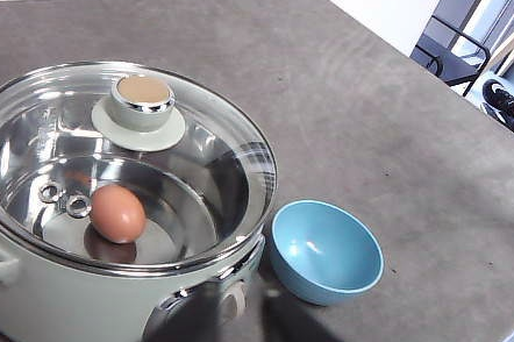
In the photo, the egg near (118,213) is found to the left of the gripper.
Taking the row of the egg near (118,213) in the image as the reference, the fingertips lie below it.
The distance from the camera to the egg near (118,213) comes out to 440 millimetres.
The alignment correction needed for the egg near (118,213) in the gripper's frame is 103 millimetres to the left and 103 millimetres down.
